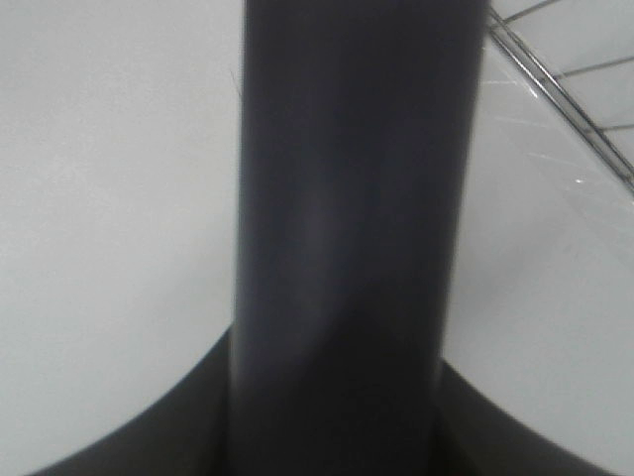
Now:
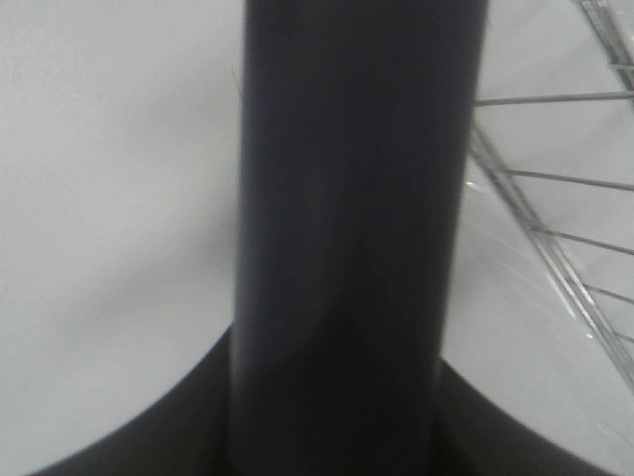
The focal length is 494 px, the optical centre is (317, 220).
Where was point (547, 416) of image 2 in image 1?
[605, 278]
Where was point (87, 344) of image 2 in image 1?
[155, 211]
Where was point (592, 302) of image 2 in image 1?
out of view
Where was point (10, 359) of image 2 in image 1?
[95, 225]
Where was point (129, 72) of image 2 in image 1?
out of view
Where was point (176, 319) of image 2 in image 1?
[227, 187]
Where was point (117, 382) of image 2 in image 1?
[184, 244]
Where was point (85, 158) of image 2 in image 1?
[134, 47]
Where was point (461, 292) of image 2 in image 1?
[493, 152]
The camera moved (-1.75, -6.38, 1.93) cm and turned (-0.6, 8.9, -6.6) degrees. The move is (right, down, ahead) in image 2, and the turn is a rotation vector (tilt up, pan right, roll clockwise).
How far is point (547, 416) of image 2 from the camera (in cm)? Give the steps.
In image 1: (605, 278)
Lens distortion: small
With the camera's turn undone = (605, 278) rotated by (0.6, -8.9, 6.6) degrees = (502, 295)
Disparity in y = 295 - 416 = -121 px
Pixels from centre = 295 - 220 = 75 px
Depth = (focal length * move down - pixels from centre * move ahead) / disparity = (494 * (-6.38) - 75 * 1.93) / (-121) = (-3151.72 - 144.75) / (-121) = -3296.47 / (-121) = 27.2 cm
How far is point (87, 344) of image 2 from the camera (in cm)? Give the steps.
In image 1: (155, 211)
Lens distortion: small
With the camera's turn undone = (155, 211) rotated by (0.6, -8.9, 6.6) degrees = (67, 181)
Disparity in y = 181 - 344 = -163 px
Pixels from centre = 181 - 220 = -39 px
Depth = (focal length * move down - pixels from centre * move ahead) / disparity = (494 * (-6.38) - (-39) * 1.93) / (-163) = (-3151.72 - (-75.27)) / (-163) = -3076.45 / (-163) = 18.9 cm
